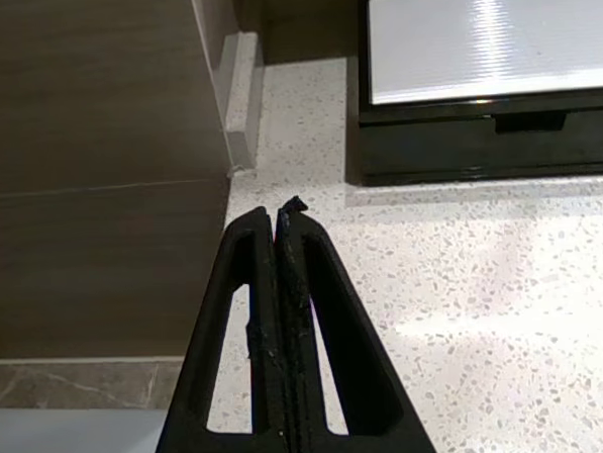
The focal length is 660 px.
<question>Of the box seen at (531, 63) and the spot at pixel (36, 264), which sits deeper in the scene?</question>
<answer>The spot at pixel (36, 264).</answer>
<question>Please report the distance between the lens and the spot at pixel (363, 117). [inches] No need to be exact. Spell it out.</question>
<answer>Eighteen inches.</answer>
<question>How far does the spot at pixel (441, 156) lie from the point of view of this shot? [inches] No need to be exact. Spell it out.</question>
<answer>Nineteen inches.</answer>
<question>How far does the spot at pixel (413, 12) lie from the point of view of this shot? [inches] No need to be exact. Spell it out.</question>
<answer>Twenty-two inches.</answer>
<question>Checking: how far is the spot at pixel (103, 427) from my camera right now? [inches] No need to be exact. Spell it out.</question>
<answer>Twenty-five inches.</answer>
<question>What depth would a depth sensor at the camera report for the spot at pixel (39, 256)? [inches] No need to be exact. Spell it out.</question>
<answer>Twenty-four inches.</answer>
